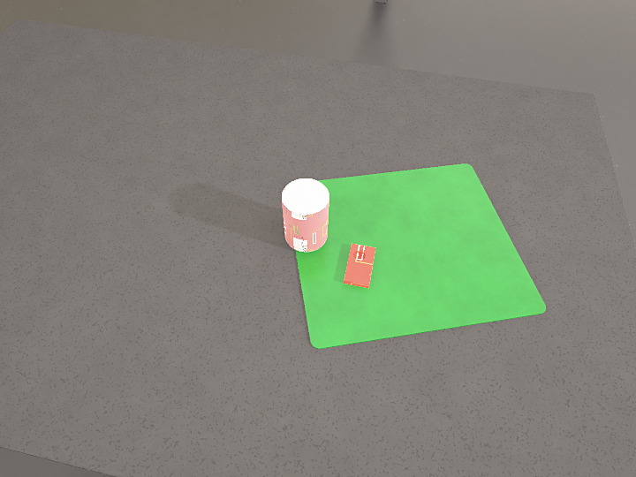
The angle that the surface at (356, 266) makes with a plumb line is 90°.
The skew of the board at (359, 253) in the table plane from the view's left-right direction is 78°.
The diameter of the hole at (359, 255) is 2.0 centimetres.
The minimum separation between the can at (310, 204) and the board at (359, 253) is 4.4 centimetres.
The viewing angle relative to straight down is 36°.
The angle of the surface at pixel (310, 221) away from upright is 0°.
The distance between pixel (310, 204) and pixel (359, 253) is 13.7 centimetres.
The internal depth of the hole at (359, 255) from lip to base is 0.6 centimetres.
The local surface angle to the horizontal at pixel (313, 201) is 0°.
